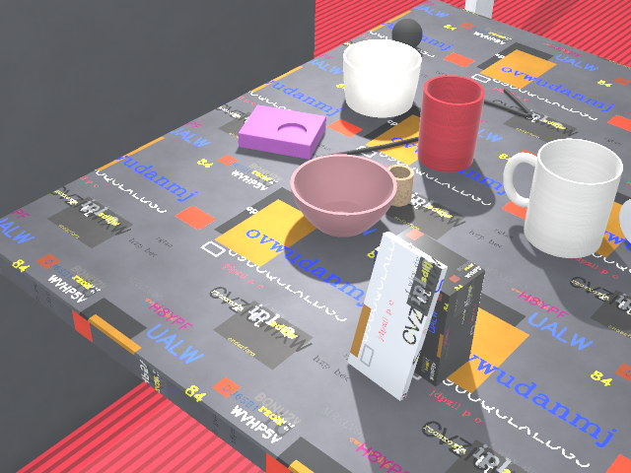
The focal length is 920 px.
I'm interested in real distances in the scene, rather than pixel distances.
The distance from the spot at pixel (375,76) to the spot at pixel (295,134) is 121 millimeters.
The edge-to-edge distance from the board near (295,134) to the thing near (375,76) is 55 millimeters.
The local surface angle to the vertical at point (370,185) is 29 degrees.
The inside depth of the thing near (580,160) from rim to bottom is 88 millimeters.
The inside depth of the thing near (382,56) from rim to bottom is 58 millimeters.
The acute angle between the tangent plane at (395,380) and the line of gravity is 15 degrees.
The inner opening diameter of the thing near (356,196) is 102 millimeters.
